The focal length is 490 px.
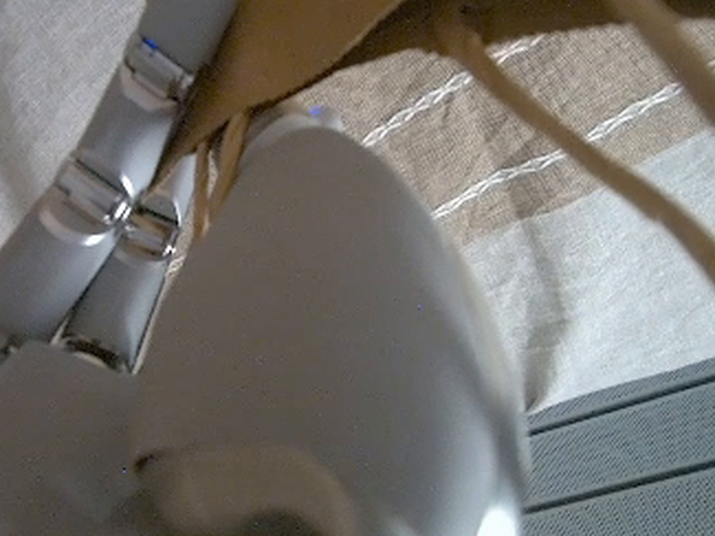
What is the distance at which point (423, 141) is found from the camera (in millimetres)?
525

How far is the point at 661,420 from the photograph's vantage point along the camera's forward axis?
1364 mm

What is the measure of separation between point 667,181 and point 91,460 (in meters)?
0.612

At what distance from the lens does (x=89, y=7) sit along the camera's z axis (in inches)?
16.30

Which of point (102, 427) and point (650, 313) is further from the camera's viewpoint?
point (650, 313)

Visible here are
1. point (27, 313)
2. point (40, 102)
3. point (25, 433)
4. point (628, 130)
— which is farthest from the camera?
point (628, 130)

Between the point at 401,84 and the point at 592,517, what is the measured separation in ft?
3.736

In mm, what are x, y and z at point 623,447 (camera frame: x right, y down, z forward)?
(601, 391, 1349)

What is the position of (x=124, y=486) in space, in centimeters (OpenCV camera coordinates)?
(-3.0, 2.6, 5.8)

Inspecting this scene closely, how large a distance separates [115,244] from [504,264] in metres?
0.551

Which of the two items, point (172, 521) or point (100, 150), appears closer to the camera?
point (172, 521)

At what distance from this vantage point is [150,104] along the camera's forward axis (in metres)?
0.085

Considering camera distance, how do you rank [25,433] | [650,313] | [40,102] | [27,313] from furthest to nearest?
[650,313] → [40,102] → [27,313] → [25,433]

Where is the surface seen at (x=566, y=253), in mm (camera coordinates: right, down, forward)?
(212, -15, 592)

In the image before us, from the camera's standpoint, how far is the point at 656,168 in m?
0.557

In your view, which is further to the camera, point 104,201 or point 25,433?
point 104,201

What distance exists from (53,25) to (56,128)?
9.5cm

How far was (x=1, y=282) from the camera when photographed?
0.078 m

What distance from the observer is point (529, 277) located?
613 millimetres

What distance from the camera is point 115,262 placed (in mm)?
97

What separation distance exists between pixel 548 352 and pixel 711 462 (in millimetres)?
861

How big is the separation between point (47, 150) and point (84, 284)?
0.482 m

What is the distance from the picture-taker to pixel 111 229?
0.292ft
